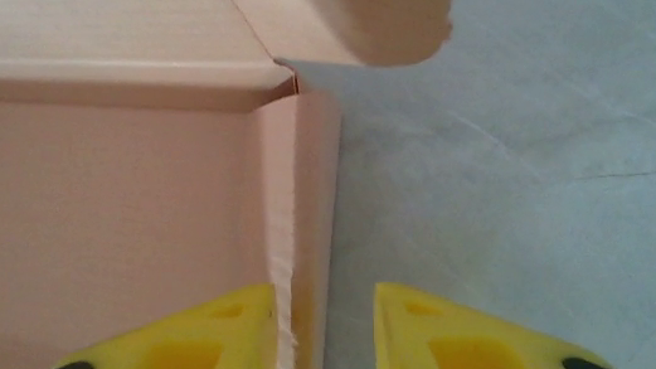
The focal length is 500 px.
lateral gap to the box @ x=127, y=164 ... 6.2 cm to the left
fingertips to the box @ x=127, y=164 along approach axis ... 6.6 cm
